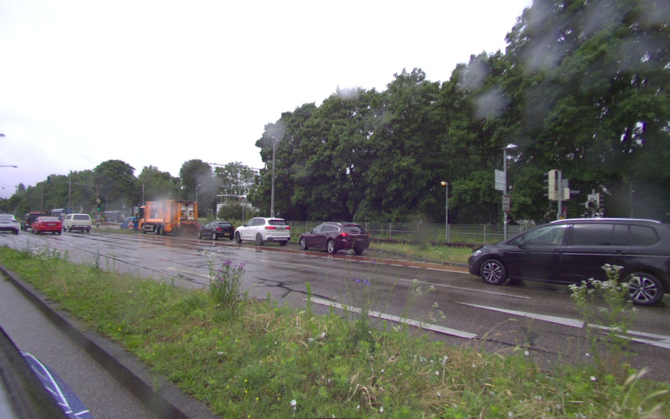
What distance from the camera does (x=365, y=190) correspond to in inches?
1371

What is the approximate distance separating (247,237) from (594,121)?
21.8m

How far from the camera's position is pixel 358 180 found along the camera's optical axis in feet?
154

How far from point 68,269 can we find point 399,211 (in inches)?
1101

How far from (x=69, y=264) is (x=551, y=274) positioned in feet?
35.7

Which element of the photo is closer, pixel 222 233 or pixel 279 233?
pixel 279 233

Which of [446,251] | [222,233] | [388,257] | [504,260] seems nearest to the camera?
[504,260]

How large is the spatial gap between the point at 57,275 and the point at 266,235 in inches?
573

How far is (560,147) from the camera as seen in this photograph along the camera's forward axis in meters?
21.7

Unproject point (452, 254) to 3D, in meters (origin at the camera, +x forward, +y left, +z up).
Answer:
(14.51, -5.12, -1.88)

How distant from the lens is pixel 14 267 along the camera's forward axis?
855cm

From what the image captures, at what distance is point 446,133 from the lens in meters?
31.5

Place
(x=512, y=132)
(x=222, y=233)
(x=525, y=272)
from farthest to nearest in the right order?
(x=222, y=233), (x=512, y=132), (x=525, y=272)

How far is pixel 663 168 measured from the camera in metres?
18.1

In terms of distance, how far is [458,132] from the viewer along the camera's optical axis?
2851cm

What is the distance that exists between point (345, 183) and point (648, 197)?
2339 cm

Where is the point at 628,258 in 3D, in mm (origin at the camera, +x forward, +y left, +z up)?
(6772, -5803, -943)

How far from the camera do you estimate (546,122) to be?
2119 centimetres

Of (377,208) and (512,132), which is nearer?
(512,132)

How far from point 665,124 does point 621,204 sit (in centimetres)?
493

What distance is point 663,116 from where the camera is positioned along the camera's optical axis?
18021 millimetres

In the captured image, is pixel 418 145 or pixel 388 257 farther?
pixel 418 145

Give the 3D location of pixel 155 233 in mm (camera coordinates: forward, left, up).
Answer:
(33306, 16677, -2364)
